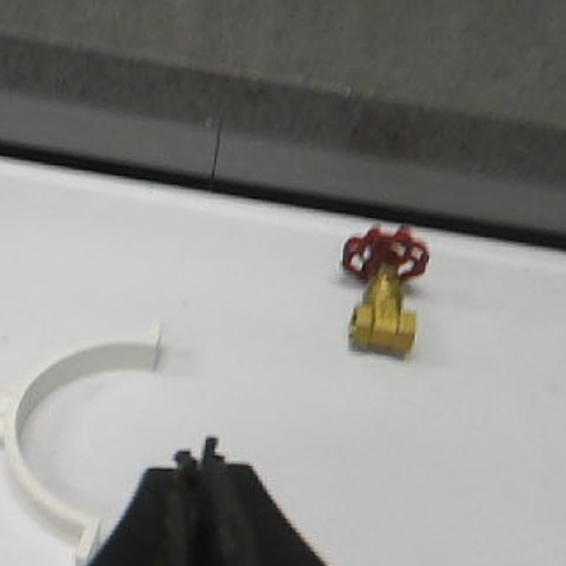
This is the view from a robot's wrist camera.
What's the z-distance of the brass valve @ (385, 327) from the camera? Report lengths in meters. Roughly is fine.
0.49 m
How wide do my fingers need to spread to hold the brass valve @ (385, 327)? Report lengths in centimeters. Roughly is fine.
3 cm
